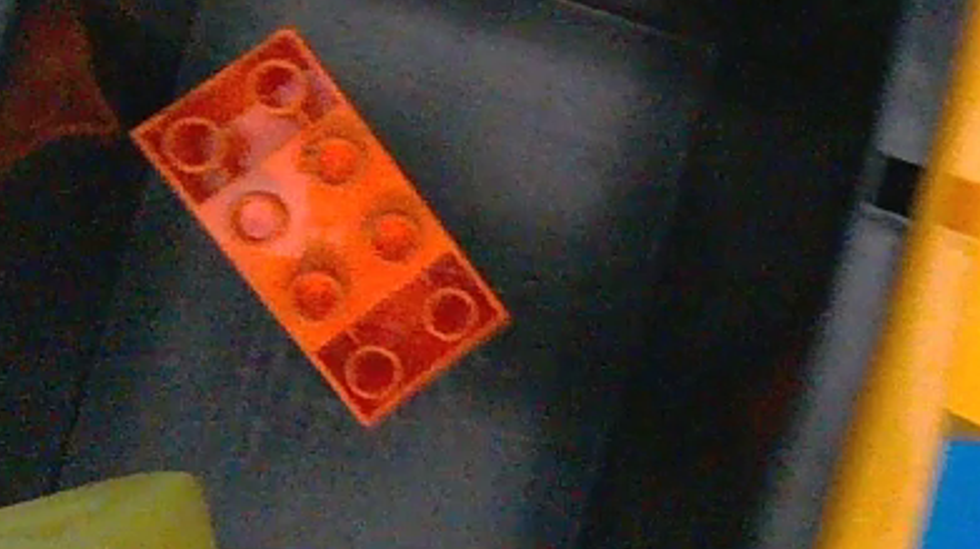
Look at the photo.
From the camera's view, relative to the blue lego @ x=963, y=522, the orange lego @ x=322, y=226 is on the left.
In image terms, the vertical direction the orange lego @ x=322, y=226 must move to reach the blue lego @ x=963, y=522 is down.
